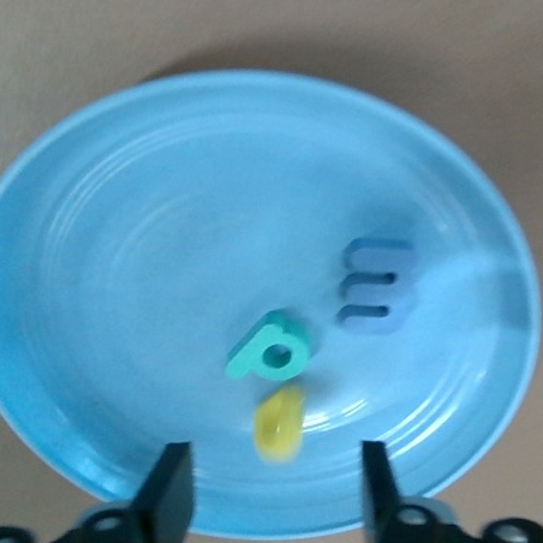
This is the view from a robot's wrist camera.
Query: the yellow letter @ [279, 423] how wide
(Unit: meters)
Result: Probably around 0.020 m.
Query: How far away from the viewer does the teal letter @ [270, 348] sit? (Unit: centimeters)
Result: Roughly 21.0 cm.
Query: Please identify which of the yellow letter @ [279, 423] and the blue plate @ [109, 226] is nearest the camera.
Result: It's the blue plate.
